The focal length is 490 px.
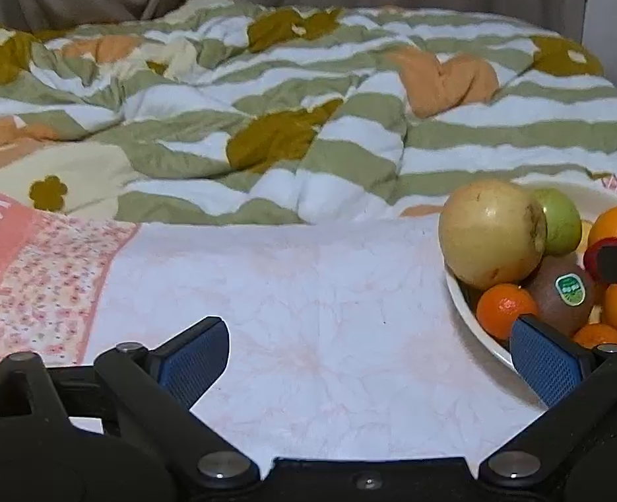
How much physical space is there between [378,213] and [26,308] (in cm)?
45.8

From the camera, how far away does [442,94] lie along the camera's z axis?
83.2cm

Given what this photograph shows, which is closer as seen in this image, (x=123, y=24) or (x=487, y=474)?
(x=487, y=474)

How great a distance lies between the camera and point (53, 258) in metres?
0.39

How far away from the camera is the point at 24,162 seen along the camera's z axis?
0.73 m

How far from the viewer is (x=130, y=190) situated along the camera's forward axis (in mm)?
722

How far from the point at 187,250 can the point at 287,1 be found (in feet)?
3.82

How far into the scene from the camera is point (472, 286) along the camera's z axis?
0.968 feet

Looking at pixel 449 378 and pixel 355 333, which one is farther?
pixel 355 333

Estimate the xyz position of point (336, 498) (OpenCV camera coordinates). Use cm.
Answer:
(0.3, 3.3, 5.9)

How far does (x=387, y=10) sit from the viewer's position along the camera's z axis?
116.3 cm

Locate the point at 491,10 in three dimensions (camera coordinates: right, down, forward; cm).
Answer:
(54.8, -73.3, 130.1)

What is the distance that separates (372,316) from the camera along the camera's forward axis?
33.1cm

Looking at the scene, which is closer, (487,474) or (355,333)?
(487,474)

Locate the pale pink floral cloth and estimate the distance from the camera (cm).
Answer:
(303, 319), 33.3 cm

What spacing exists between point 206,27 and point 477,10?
804 mm

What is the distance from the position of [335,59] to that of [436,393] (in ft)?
2.71

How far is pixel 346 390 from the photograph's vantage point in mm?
295
